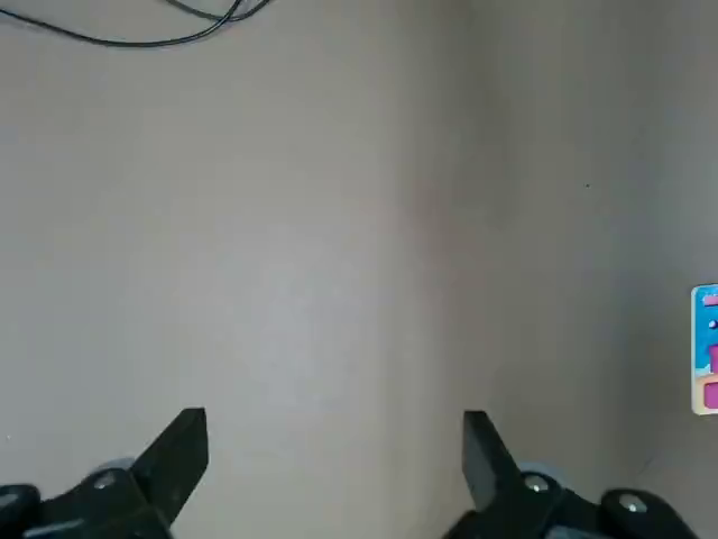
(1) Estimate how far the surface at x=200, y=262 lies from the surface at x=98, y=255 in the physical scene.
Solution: About 5 in.
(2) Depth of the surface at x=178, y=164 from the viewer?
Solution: About 22 in.
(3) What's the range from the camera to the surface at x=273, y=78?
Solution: About 21 in.
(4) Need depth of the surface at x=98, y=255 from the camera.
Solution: About 23 in.
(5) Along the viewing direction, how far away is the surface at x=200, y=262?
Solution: About 23 in.
